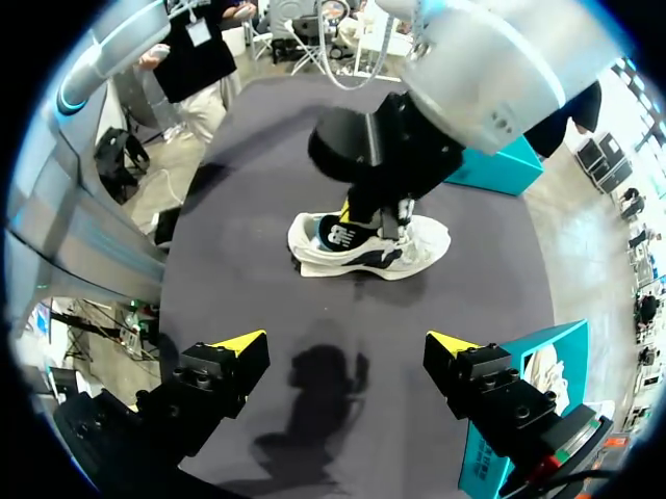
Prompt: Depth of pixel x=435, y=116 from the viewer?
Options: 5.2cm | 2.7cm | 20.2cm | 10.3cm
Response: 10.3cm

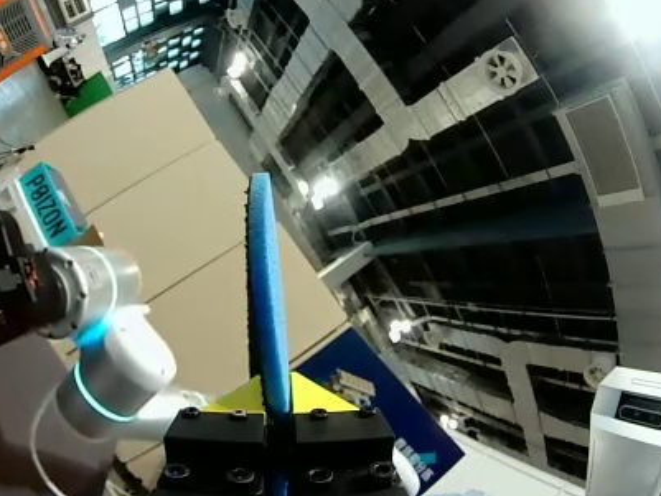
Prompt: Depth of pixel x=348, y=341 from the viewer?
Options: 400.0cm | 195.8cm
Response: 195.8cm

